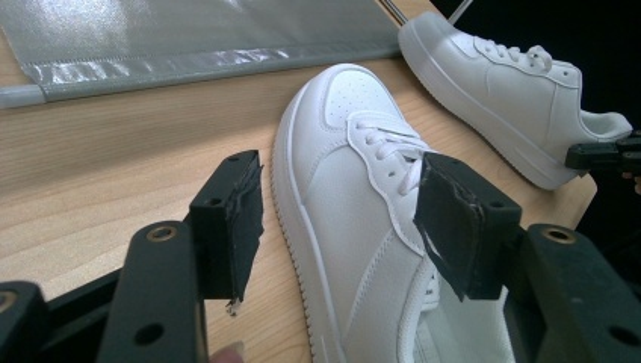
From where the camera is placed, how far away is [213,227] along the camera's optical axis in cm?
7.8

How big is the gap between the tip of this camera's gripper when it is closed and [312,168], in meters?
0.099

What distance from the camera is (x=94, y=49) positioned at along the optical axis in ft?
0.738

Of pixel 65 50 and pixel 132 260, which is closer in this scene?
pixel 132 260

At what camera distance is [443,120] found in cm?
39.7

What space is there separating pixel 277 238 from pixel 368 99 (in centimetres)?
11.8

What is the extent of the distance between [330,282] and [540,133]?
1.087 feet

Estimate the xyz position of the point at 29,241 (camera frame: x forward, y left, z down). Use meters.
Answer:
(0.158, 0.142, 0.029)

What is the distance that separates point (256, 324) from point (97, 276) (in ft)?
0.281

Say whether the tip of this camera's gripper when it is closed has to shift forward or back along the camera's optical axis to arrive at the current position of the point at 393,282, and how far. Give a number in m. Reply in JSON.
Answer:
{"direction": "forward", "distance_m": 0.033}

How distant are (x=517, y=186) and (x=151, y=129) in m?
0.397

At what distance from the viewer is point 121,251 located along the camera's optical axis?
174 mm

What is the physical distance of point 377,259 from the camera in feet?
0.489

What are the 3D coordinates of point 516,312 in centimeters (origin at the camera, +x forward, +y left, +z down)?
(7.3, -4.4, 2.9)

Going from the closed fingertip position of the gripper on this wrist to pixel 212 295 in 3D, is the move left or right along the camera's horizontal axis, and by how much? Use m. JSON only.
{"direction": "left", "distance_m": 0.033}

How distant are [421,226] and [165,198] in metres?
0.153

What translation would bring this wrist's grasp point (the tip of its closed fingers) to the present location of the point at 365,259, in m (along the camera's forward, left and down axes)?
(0.048, -0.016, 0.041)

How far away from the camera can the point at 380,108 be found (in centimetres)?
23.9

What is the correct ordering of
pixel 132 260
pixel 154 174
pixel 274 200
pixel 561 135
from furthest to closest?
pixel 561 135 → pixel 274 200 → pixel 154 174 → pixel 132 260

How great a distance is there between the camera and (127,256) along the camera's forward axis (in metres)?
0.067

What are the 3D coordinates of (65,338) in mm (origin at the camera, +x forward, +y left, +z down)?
(61, 48, 29)

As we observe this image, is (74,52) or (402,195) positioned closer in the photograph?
(402,195)

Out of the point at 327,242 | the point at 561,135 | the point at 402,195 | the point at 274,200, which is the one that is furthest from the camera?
the point at 561,135

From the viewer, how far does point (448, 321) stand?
7.60 inches

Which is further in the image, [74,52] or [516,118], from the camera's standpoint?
[516,118]

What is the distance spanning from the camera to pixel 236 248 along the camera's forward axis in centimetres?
8.3

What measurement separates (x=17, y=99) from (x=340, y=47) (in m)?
0.286
